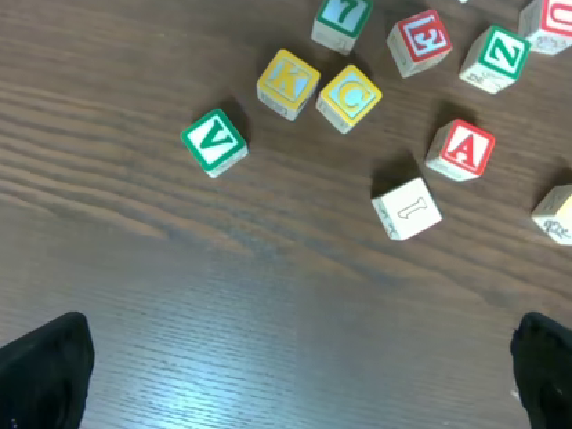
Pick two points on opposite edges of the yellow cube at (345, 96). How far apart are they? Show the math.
Actual size ≈ 3.0 cm
Opposite edges: (330, 82), (364, 115)
Apparent size = √((364 - 330)² + (115 - 82)²) = 47 px
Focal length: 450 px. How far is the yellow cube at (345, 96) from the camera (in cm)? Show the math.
Depth = focal length × actual size / apparent size = 450 × 3.0 / 47 = 28.7 cm
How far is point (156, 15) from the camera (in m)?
0.311
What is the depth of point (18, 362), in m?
0.073
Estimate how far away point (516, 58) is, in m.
0.293
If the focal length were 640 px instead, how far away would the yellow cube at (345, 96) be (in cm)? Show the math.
Depth = focal length × actual size / apparent size = 640 × 3.0 / 47 = 40.9 cm
